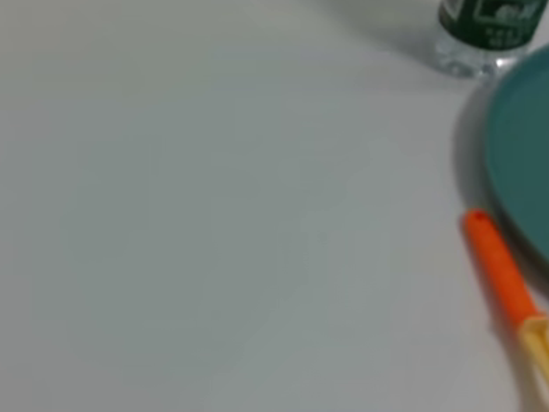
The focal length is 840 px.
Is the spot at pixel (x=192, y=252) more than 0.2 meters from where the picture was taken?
yes
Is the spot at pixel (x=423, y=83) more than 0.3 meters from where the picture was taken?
yes
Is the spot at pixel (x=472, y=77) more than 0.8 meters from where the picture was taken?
no
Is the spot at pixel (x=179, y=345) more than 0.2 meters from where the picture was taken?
yes
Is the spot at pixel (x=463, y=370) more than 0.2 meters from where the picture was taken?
yes
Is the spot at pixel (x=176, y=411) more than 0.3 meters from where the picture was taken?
yes
